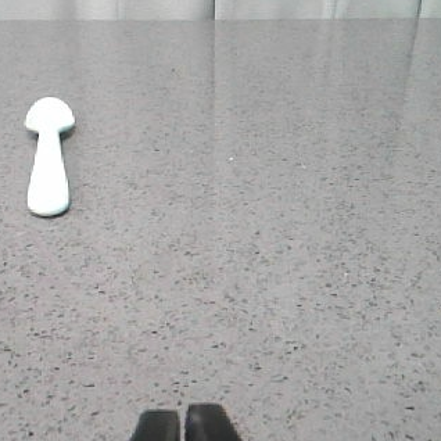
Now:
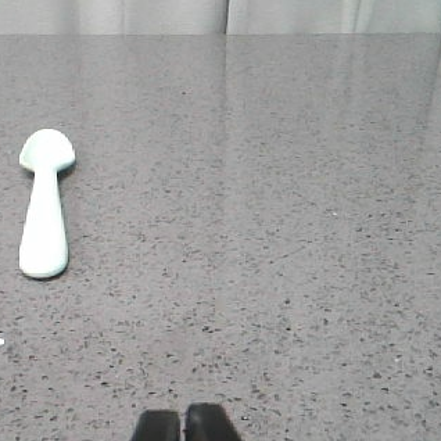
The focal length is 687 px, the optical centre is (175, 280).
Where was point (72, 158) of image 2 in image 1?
[72, 123]
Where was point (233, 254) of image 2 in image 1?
[213, 198]
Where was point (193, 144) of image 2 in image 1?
[180, 112]
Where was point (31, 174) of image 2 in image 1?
[35, 135]
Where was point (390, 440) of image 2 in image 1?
[335, 328]
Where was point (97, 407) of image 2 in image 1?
[96, 307]
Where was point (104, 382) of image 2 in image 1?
[102, 290]
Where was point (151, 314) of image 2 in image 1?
[142, 242]
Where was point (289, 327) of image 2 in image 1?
[258, 252]
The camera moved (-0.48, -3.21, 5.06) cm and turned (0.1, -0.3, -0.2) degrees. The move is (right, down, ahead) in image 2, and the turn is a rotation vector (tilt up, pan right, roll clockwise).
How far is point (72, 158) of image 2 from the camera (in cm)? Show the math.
In image 1: (72, 123)
Lens distortion: small
With the camera's turn undone = (72, 123) rotated by (-0.1, 0.3, 0.2) degrees = (76, 124)
Shift in y = 124 − 158 = -34 px
Pixels from centre = 124 − 280 = -156 px
Depth = (focal length × move down − pixels from centre × move ahead) / shift = (687 × (-3.21) − (-156) × 5.06) / (-34) = (-2205.27 − (-789.36)) / (-34) = -1415.91 / (-34) = 41.6 cm
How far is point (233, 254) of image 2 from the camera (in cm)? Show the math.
In image 1: (213, 198)
Lens distortion: small
With the camera's turn undone = (213, 198) rotated by (-0.1, 0.3, 0.2) degrees = (217, 199)
Shift in y = 199 − 254 = -55 px
Pixels from centre = 199 − 280 = -81 px
Depth = (focal length × move down − pixels from centre × move ahead) / shift = (687 × (-3.21) − (-81) × 5.06) / (-55) = (-2205.27 − (-409.86)) / (-55) = -1795.41 / (-55) = 32.6 cm
